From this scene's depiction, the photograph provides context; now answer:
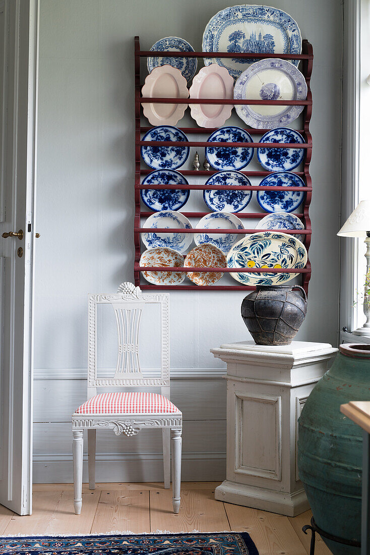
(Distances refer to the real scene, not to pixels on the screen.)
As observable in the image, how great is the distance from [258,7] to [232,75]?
39cm

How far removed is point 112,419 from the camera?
7.36 feet

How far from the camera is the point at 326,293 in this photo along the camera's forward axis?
285cm

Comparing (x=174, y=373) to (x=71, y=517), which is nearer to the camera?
(x=71, y=517)

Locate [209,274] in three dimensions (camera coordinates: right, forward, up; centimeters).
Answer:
(14, 279, 2)

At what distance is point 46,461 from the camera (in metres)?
2.69

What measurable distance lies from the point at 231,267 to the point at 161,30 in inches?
54.0

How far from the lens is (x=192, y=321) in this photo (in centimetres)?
279

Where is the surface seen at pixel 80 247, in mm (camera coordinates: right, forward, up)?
(-570, 2758, 164)

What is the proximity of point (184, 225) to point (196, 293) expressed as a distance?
38 cm

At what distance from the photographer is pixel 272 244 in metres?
2.79

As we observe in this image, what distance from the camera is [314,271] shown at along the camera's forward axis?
2846mm

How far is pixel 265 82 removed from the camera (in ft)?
9.05

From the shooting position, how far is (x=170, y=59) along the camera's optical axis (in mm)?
2746

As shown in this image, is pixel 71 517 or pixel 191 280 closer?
pixel 71 517

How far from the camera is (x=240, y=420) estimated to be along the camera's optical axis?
2.42m

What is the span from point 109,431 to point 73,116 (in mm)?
1723

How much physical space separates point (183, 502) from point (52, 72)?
233 cm

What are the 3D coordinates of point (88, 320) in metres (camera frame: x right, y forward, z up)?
(-0.51, 2.67, -0.23)

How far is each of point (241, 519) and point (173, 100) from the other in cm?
209

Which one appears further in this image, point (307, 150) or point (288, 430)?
point (307, 150)
